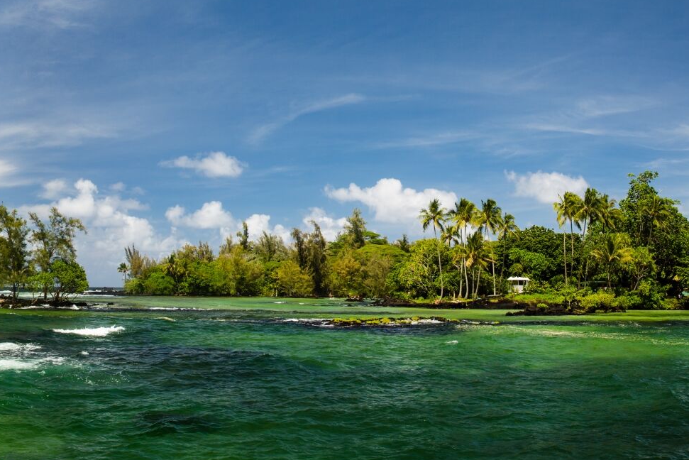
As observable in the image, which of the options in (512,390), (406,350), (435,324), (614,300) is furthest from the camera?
(614,300)

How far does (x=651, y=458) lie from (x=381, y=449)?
5.98 meters

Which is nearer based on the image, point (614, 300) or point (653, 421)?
point (653, 421)

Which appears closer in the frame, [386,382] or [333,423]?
[333,423]

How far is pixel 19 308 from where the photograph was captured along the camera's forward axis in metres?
53.8

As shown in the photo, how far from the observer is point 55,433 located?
12.4 metres

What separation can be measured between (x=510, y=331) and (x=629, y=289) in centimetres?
4220

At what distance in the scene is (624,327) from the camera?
39.7 m

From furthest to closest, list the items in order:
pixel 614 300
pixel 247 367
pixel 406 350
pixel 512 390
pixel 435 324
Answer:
1. pixel 614 300
2. pixel 435 324
3. pixel 406 350
4. pixel 247 367
5. pixel 512 390

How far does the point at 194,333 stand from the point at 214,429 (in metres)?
22.7

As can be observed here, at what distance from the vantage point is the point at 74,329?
3407cm

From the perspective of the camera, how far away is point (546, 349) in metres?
27.5

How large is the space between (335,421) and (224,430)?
3045 mm

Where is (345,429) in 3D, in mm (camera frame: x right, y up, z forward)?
(17, -5298, 13246)

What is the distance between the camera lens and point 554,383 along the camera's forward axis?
19071 millimetres

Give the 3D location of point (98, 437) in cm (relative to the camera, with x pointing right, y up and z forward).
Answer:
(-601, -508, 1216)

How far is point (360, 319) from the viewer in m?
46.8

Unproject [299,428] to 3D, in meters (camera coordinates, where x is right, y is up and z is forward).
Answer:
(-1.19, -5.28, 13.28)

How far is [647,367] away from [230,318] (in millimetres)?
35727

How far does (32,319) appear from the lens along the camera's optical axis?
133 feet

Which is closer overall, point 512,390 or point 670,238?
point 512,390

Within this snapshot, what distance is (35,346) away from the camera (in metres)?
25.2

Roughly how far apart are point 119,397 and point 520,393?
13.4m
